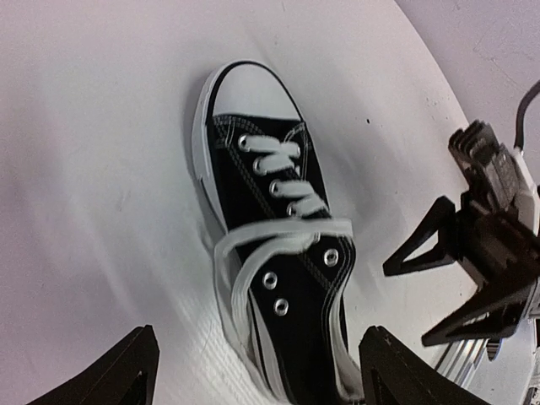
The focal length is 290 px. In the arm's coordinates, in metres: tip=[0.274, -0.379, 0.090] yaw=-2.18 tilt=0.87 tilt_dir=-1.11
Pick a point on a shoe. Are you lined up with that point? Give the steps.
Shoe: at (257, 170)
Spot straight below the gripper: (195, 314)
Gap right in the picture: about 0.022 m
Gap up in the picture: about 0.086 m
Picture right, in the arm's axes = (cos(yaw), sin(yaw)) = (cos(-2.18), sin(-2.18)) = (-0.572, -0.820)
Picture up, in the arm's axes = (-sin(yaw), cos(yaw)) = (0.820, -0.572)
Move = gap right * picture right + gap up * picture up = 0.022 * (-0.572, -0.820) + 0.086 * (0.820, -0.572) = (0.058, -0.067) m
Goal = tip + move = (0.274, -0.379) + (0.058, -0.067) = (0.332, -0.446) m
Length of the move = sqrt(0.058^2 + (-0.067)^2) = 0.089 m
Lined up (within 0.02 m)? 0.089 >= 0.02, so no
